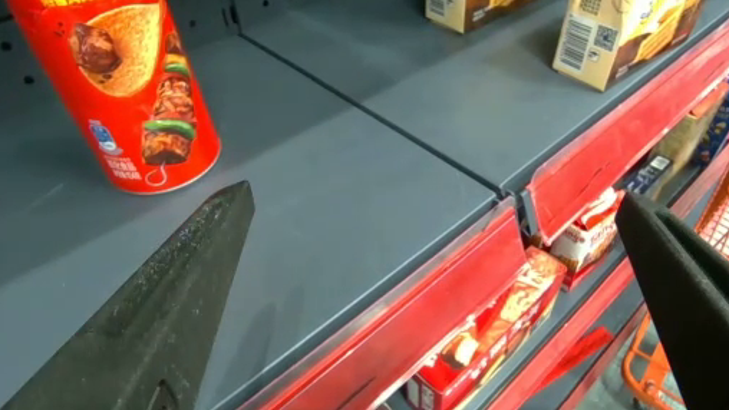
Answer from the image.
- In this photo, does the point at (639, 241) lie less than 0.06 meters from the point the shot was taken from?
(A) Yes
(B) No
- B
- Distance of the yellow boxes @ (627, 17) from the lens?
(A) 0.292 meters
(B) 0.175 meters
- A
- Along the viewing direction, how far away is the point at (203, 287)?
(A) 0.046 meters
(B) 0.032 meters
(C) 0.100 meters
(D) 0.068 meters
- C
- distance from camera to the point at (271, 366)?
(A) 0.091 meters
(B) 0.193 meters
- B
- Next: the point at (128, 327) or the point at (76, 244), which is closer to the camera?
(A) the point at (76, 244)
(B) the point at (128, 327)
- B
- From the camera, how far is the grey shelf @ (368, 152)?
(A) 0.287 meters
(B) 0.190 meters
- A
